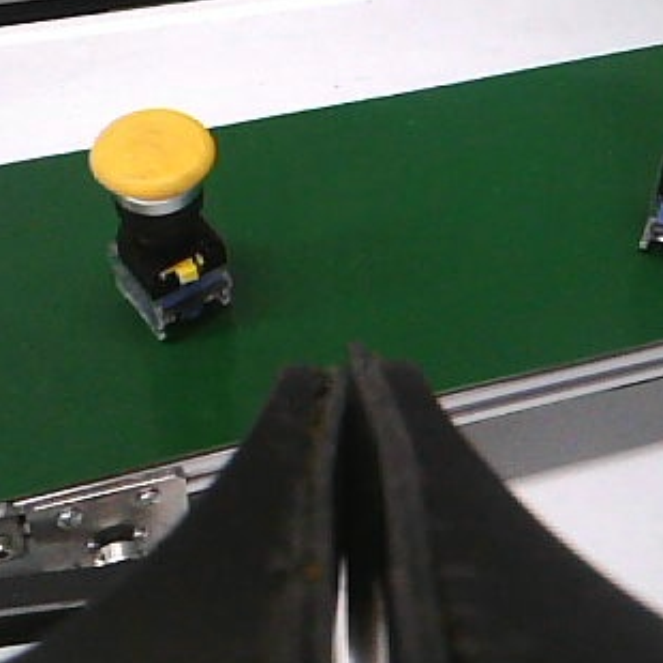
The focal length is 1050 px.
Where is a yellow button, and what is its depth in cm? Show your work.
Pixel: (155, 155)
Opposite edges: (90, 155), (214, 155)
Span in pixels = 214 − 90 = 124 px
Actual span ≈ 3.7 cm
Depth = focal length × actual span ÷ span in pixels = 1050 × 3.7 ÷ 124 = 31.3 cm
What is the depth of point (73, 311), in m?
0.38
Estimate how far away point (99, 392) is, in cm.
35.3
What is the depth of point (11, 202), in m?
0.41
